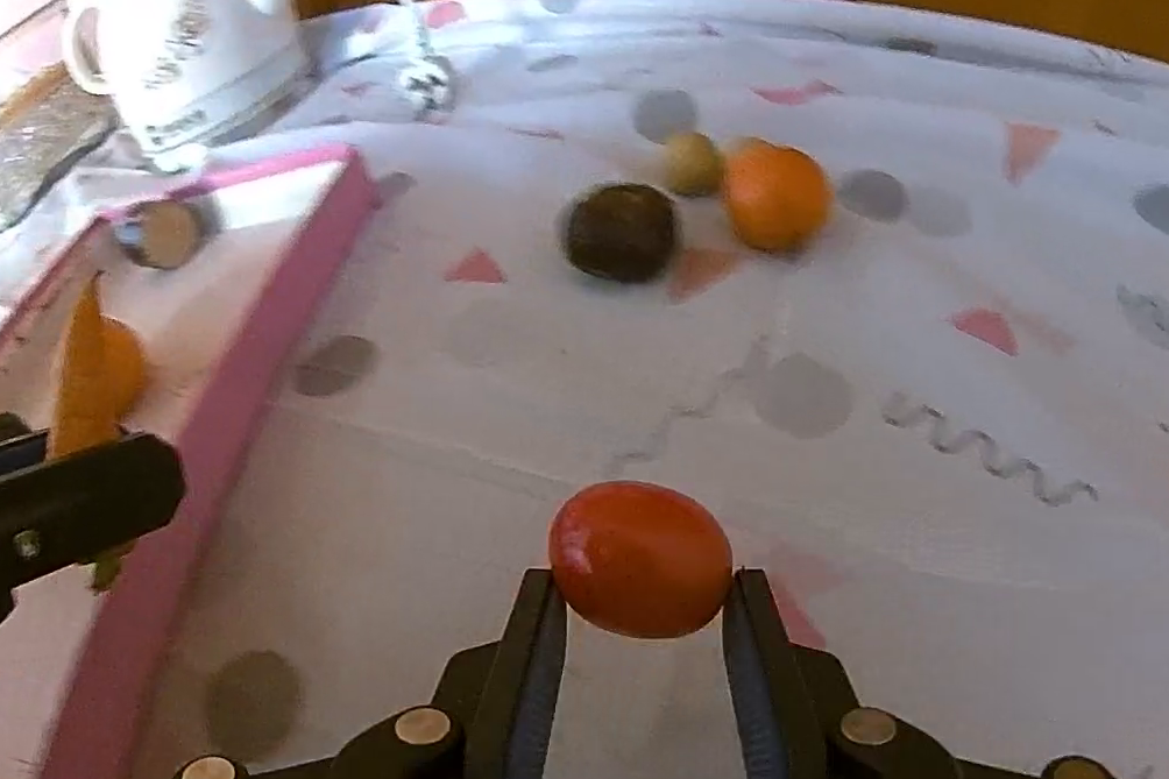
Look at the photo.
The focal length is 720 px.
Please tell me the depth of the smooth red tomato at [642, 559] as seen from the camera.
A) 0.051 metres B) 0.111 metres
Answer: B
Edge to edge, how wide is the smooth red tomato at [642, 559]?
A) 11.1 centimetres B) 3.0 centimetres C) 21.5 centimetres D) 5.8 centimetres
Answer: B
